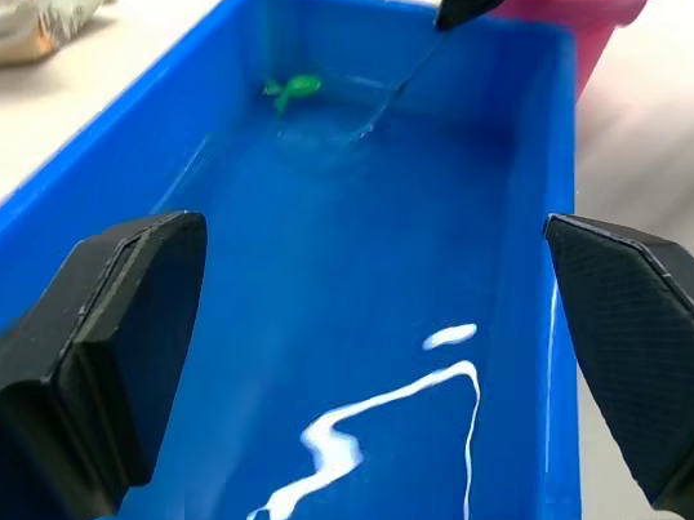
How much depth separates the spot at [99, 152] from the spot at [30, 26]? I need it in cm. 12.8 cm
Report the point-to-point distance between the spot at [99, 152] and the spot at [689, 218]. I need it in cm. 29.2 cm
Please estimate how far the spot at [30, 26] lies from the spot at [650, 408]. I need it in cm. 38.7 cm
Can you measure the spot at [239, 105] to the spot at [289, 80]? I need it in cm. 3.9 cm
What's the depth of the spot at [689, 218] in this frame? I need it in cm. 27.2 cm
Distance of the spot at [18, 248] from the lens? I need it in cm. 15.7 cm
